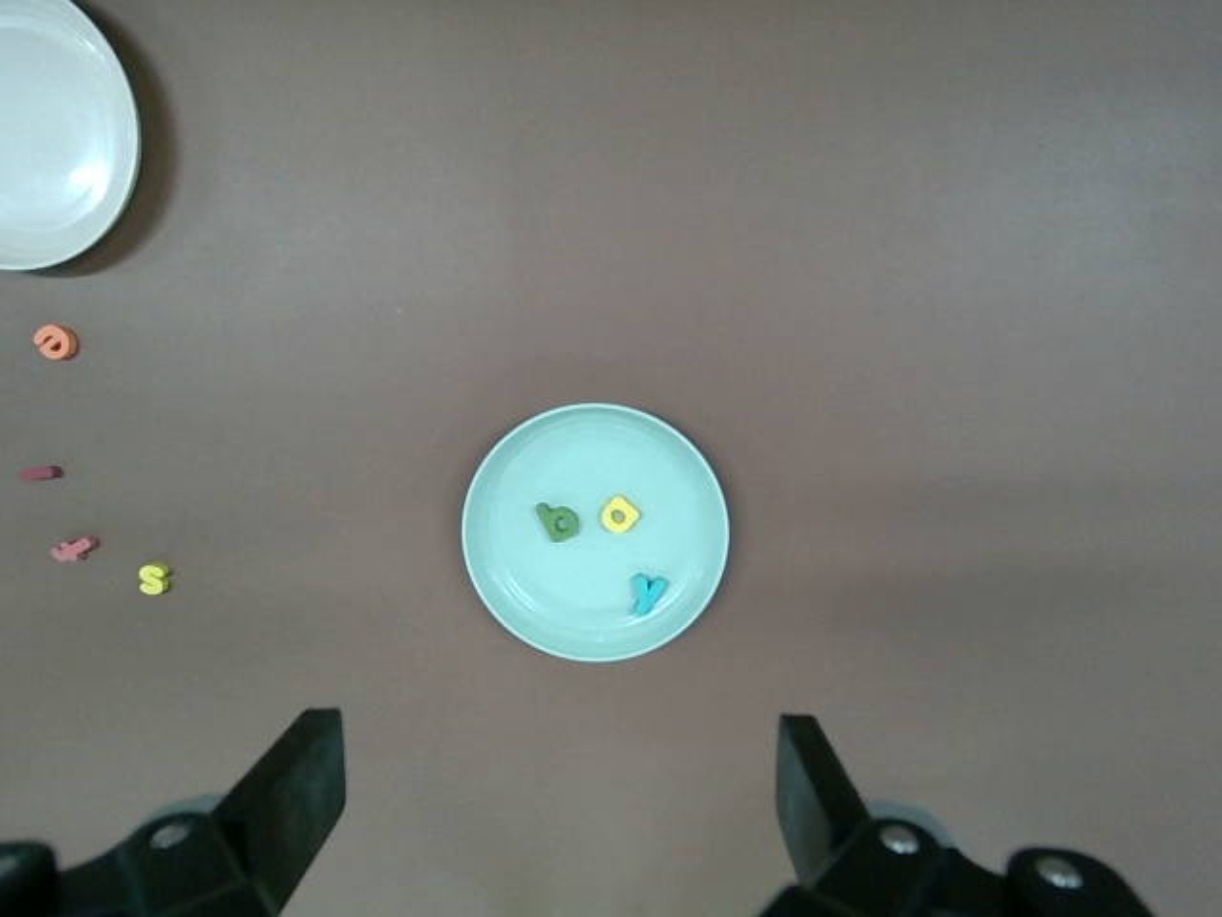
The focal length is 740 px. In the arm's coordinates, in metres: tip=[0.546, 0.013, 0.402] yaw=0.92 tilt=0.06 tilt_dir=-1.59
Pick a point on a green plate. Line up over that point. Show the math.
Green plate: at (594, 535)
Spot straight below the gripper: (621, 461)
Offset right in the image ≈ -0.021 m
Offset up in the image ≈ -0.058 m
Image right, in the arm's axes = (cos(yaw), sin(yaw)) = (cos(0.92), sin(0.92)) = (0.606, 0.796)
Image up, in the arm's axes = (-sin(yaw), cos(yaw)) = (-0.796, 0.606)
Move = offset right * image right + offset up * image up = -0.021 * (0.606, 0.796) + (-0.058) * (-0.796, 0.606) = (0.033, -0.052) m
Goal = tip + move = (0.546, 0.013) + (0.033, -0.052) = (0.579, -0.039) m
Distance to move = sqrt(0.033^2 + (-0.052)^2) = 0.062 m
Lined up before moving (within 0.02 m)? 0.062 >= 0.02, so no
